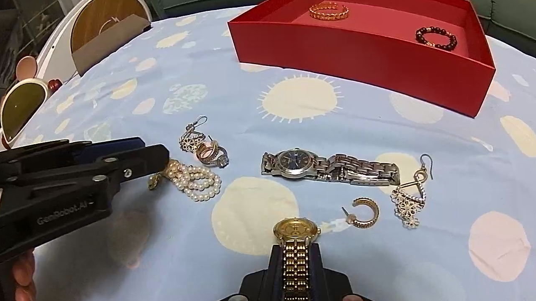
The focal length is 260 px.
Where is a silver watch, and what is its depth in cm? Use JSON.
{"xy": [295, 163], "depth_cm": 16.1}
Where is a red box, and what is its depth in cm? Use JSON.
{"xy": [372, 48], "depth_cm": 17.2}
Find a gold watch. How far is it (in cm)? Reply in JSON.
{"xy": [295, 233], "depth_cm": 13.1}
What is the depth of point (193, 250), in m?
0.14
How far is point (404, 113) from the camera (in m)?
0.18
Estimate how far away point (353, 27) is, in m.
0.28
